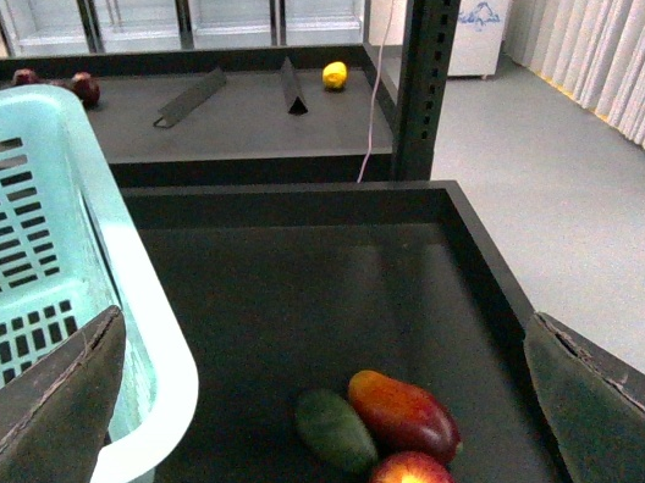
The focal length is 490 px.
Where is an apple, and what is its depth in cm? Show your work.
Location: (409, 482)
Endpoints: (370, 478), (451, 478)
Size in pixels = 451 - 370 = 81 px
Physical size ≈ 6.8 cm
Depth = focal length * physical size / size in pixels = 490 * 6.8 / 81 = 41.1 cm
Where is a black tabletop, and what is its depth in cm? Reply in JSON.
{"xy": [321, 287], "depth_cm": 72.6}
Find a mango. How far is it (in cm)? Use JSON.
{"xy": [406, 414], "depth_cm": 48.3}
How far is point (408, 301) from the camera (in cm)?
68.7
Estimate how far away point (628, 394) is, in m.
0.074
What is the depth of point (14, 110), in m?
0.332
